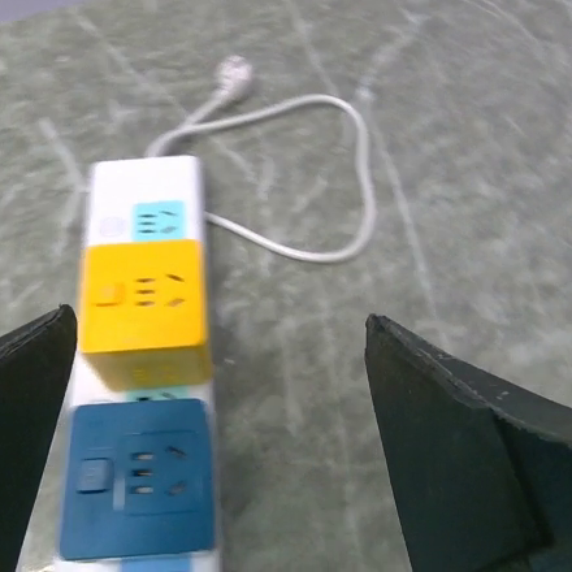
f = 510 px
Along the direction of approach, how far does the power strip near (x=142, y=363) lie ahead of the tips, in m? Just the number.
0.039
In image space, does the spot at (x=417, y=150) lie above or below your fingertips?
Above
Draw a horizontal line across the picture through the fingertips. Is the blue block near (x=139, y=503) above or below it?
Below
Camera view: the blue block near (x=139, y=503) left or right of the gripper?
left
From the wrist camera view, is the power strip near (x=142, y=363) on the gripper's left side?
Yes
